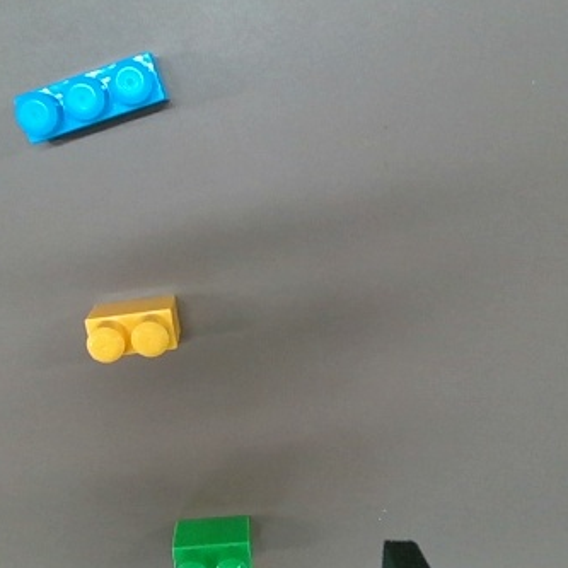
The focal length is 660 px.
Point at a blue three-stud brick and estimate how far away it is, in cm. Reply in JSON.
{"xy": [91, 98], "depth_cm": 41.6}
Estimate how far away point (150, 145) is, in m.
0.471
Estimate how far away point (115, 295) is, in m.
0.504
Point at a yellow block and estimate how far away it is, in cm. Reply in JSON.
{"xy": [133, 331], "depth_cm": 46.4}
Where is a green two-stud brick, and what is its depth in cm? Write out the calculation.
Pixel: (210, 548)
Endpoints: (172, 554), (250, 550)
Apparent size = sqrt((250 - 172)^2 + (554 - 550)^2) = 78 px
Actual size ≈ 6.3 cm
Depth = focal length * actual size / apparent size = 660 * 6.3 / 78 = 53.3 cm
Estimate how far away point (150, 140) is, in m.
0.470
